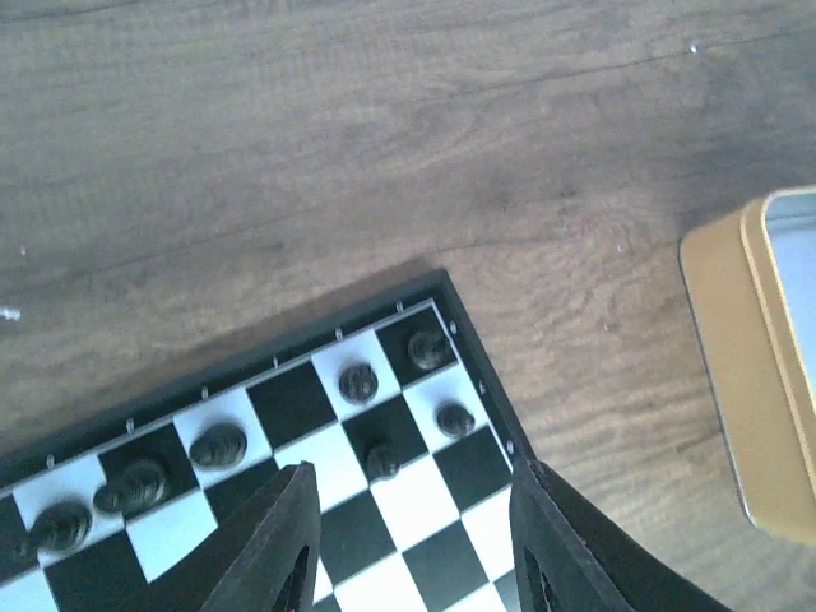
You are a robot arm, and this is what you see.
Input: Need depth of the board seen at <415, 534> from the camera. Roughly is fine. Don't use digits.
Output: twenty-two centimetres
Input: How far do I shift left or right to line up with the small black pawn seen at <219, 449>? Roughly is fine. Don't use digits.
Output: left by eight centimetres
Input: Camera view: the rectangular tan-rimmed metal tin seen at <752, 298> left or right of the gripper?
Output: right
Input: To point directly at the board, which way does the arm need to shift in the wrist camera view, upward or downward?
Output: down
